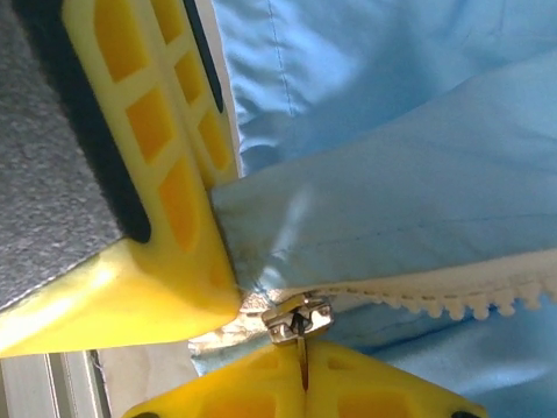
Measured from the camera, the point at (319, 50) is 17.1 centimeters away.
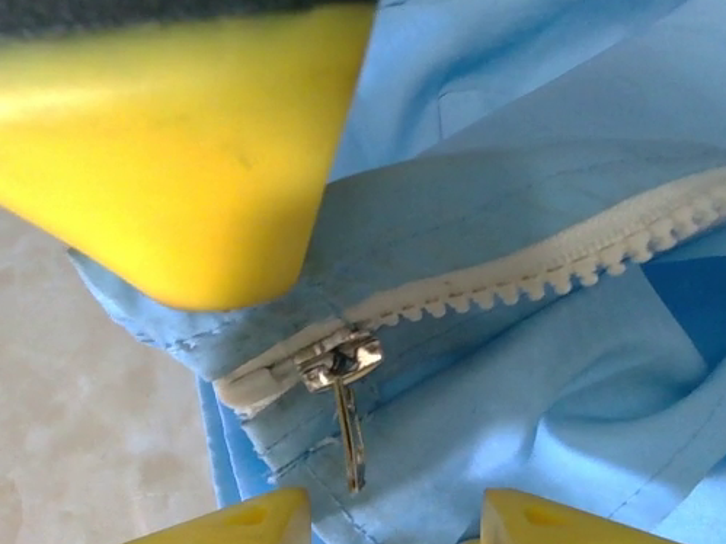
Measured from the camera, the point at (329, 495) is 9.7 centimeters away.
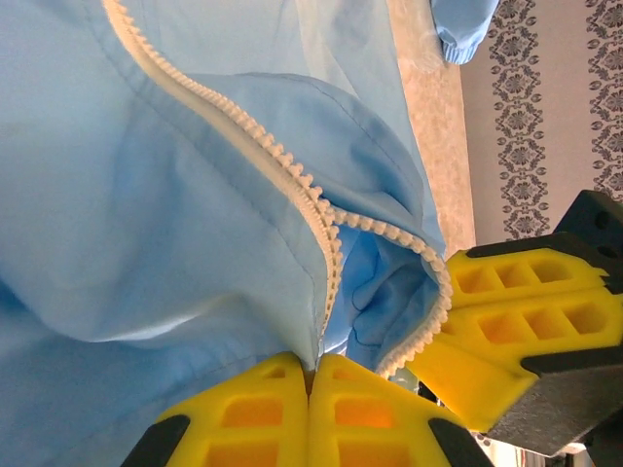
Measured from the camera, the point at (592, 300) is 11.2 centimeters away.
